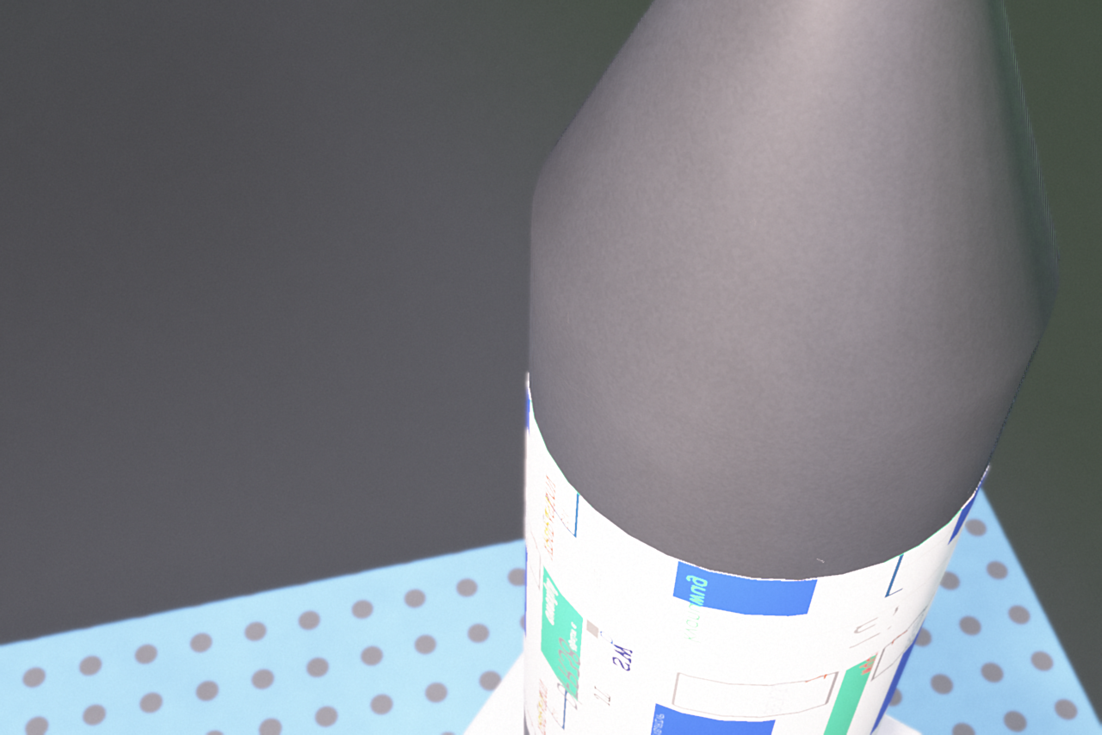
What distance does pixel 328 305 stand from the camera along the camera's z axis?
1714 mm

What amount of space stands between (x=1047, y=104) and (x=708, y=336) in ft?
6.129

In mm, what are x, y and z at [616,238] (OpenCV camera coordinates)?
(9, -17, 204)

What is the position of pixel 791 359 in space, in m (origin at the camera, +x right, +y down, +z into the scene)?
(0.030, -0.001, 0.198)

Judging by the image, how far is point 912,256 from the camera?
192 millimetres

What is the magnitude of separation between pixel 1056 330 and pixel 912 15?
1.618 m

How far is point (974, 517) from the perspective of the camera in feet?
2.264

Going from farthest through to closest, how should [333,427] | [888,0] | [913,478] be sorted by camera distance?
[333,427], [913,478], [888,0]

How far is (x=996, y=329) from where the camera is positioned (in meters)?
0.205

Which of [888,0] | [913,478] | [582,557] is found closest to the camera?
[888,0]

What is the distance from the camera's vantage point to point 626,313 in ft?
0.674

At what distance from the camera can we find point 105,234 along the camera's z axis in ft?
5.815

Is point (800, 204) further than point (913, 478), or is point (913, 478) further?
point (913, 478)

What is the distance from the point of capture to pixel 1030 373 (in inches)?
65.92

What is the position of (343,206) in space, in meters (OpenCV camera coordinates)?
(-0.240, -0.186, 1.808)

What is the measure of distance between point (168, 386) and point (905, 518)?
148.6cm

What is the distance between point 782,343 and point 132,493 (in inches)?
56.51

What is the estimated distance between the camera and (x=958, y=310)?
0.653 feet

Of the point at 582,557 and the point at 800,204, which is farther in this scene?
the point at 582,557

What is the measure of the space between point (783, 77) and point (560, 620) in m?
0.123

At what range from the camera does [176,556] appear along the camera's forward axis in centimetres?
151.2

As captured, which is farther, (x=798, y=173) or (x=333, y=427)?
(x=333, y=427)

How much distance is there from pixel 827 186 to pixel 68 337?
1.589 m
